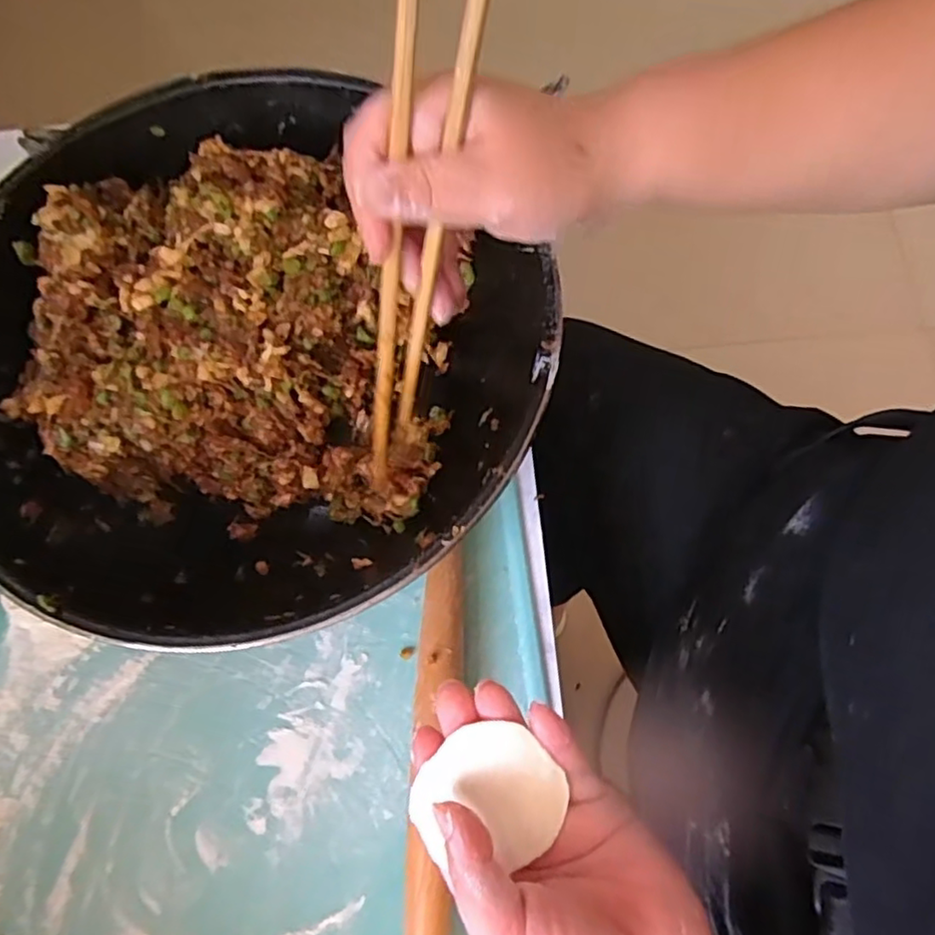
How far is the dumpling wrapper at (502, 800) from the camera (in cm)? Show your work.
Edges: (508, 721), (508, 874)
True size ~ 5.9 cm
Size in pixels = 874 - 721 = 153 px
Focal length ~ 660 px
Distance from the camera = focal length * true size / size in pixels = 660 * 5.9 / 153 = 25.5 cm
